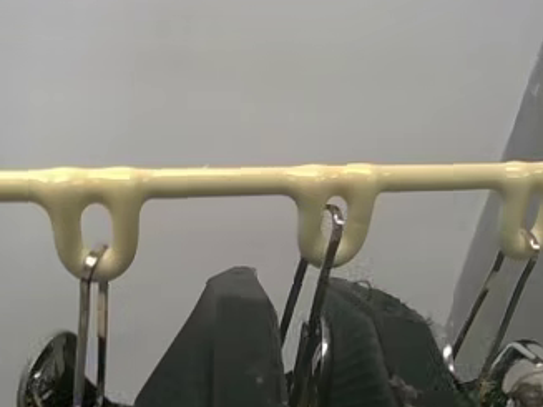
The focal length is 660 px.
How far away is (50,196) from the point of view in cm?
10.6

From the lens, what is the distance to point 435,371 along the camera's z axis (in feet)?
0.24

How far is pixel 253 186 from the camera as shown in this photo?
4.41 inches

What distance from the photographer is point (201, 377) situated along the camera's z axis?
7.0 centimetres

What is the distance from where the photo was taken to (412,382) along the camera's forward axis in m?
0.07

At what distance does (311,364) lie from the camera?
0.09 m

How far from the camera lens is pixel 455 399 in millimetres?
69

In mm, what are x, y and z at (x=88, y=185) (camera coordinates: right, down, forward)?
(-30, -3, 107)

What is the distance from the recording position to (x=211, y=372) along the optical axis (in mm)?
71

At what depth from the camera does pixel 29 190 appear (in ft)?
0.34
